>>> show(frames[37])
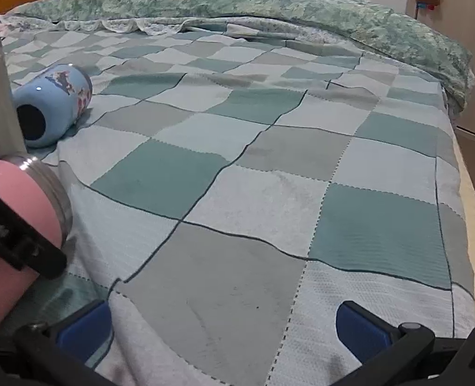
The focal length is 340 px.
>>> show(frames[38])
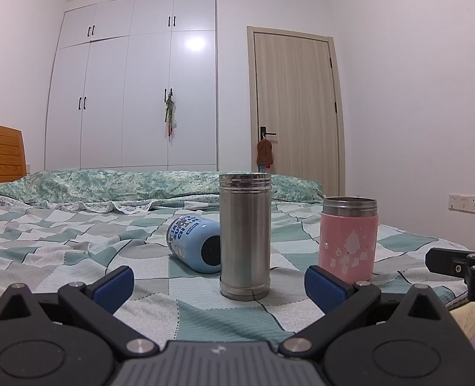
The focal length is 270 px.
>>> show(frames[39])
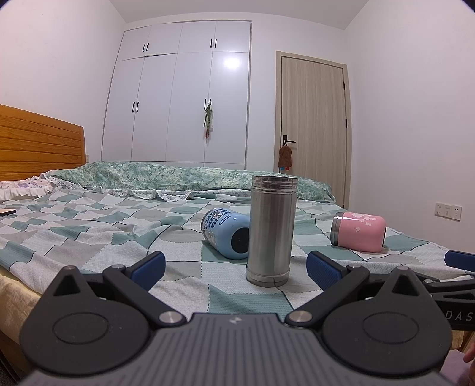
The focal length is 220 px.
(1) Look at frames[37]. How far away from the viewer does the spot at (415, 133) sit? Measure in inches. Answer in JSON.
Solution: {"estimate_in": 15.0}
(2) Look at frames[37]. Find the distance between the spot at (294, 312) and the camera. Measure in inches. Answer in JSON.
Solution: {"estimate_in": 7.0}
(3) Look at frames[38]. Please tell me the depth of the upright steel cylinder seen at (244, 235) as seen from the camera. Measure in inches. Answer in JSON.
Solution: {"estimate_in": 11.1}
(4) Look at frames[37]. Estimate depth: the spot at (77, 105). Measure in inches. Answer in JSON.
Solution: {"estimate_in": 14.3}
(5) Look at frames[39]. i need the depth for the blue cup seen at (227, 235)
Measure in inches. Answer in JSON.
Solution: {"estimate_in": 13.8}
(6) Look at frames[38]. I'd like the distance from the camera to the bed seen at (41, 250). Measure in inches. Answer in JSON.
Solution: {"estimate_in": 14.8}
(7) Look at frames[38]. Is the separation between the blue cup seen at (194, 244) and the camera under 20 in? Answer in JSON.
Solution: {"estimate": true}
